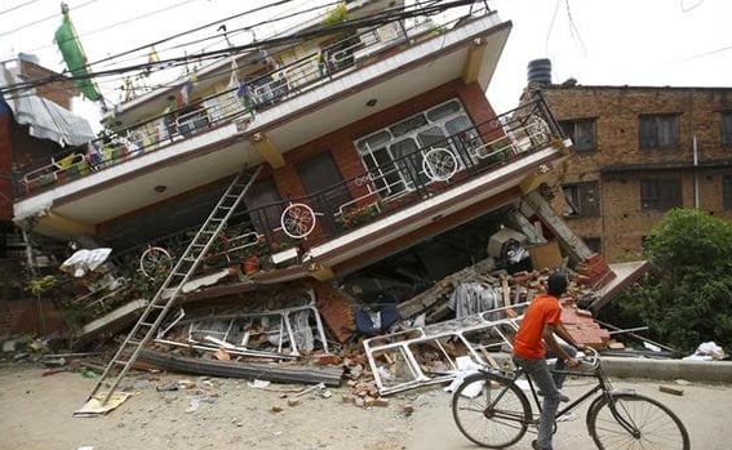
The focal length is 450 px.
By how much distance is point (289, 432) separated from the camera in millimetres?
5992

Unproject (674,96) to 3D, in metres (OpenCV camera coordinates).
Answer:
(15.10, -6.32, 21.68)

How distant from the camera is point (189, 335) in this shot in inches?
402

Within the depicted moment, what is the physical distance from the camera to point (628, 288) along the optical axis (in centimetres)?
1050

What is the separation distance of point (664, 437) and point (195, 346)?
8328 millimetres

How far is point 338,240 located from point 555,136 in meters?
5.28

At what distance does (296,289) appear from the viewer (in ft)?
34.6

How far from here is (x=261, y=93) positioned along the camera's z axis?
40.4 feet

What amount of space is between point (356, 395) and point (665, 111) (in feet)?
72.8

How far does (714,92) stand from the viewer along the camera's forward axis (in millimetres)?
21695

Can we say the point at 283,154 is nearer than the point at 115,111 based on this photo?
Yes

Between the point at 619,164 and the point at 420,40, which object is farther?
the point at 619,164

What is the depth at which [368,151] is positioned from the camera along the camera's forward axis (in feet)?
38.4

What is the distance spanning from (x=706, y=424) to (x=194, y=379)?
814 centimetres

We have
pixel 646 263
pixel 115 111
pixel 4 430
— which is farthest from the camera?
pixel 115 111

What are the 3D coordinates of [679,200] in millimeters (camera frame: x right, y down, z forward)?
(15250, -1193, 21529)

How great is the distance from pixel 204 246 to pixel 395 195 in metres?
4.56

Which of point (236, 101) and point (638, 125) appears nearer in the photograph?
point (236, 101)

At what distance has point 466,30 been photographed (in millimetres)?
10224

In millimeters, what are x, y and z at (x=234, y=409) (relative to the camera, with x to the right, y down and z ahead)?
(-2035, 2855, 6898)

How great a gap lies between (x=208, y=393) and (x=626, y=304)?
30.1 feet

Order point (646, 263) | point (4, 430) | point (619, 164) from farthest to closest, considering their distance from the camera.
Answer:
point (619, 164), point (646, 263), point (4, 430)

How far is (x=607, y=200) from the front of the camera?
2159cm
